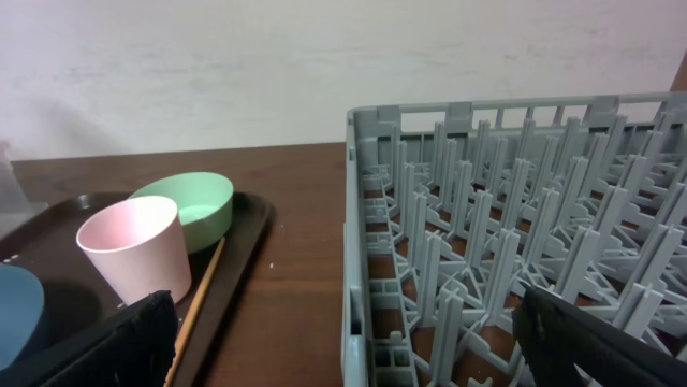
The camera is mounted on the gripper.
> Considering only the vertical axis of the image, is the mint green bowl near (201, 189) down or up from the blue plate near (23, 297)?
up
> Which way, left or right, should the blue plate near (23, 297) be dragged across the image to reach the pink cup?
right
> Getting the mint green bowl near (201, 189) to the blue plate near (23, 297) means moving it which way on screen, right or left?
left
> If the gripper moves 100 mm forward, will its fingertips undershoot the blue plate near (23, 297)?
yes
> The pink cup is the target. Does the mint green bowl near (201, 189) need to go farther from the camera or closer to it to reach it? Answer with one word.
closer
